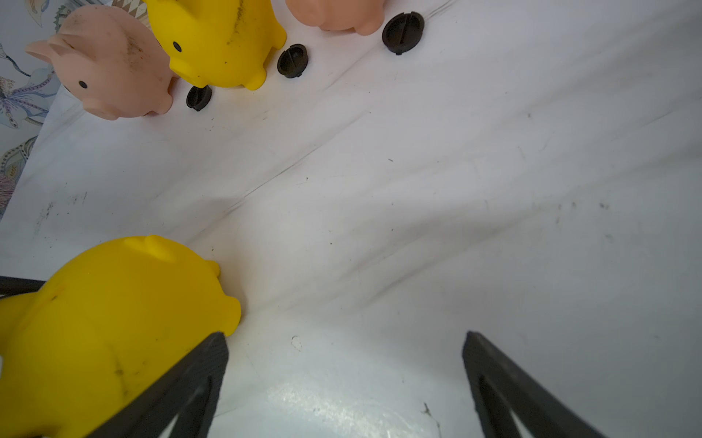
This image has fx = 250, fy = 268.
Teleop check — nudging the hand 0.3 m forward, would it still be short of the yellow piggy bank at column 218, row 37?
No
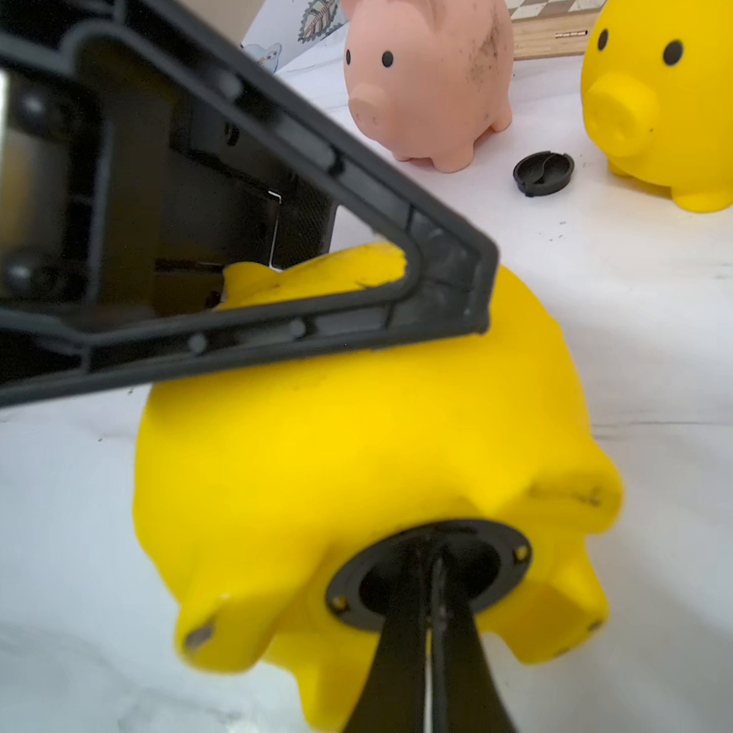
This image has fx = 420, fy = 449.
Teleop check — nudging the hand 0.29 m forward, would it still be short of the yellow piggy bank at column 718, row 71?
No
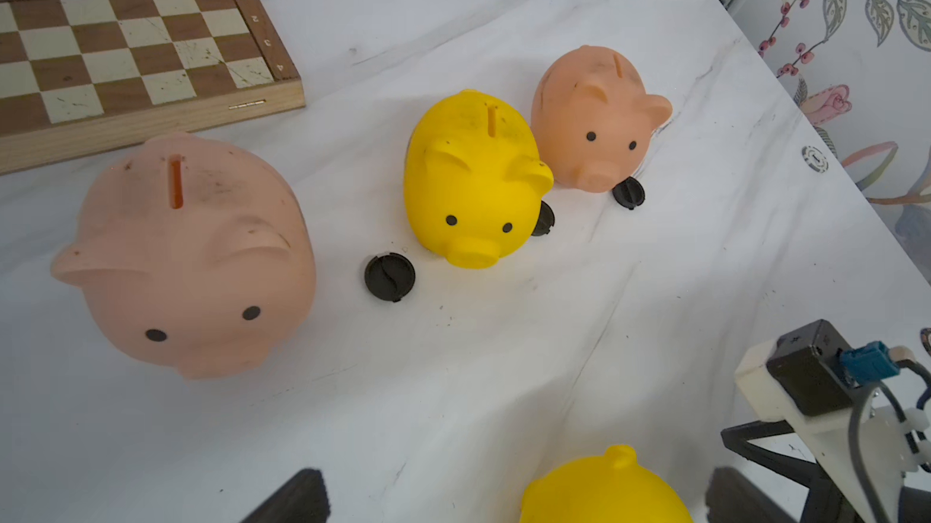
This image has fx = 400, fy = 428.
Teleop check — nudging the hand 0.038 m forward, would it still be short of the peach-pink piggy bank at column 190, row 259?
Yes
